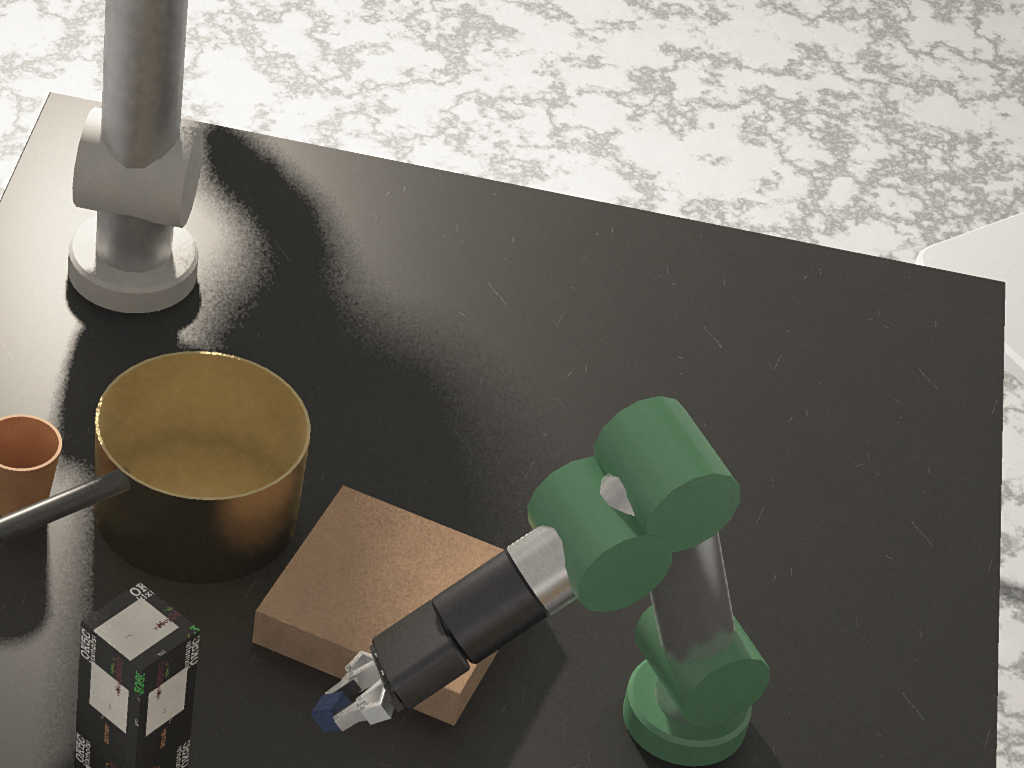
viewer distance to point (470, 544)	8.7 feet
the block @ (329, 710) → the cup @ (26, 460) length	1.7 feet
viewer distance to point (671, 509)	7.4 feet
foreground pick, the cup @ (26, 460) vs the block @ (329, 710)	the block
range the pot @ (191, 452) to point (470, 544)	1.0 feet
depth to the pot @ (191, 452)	9.0 feet
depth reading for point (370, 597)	8.5 feet
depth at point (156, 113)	9.0 feet
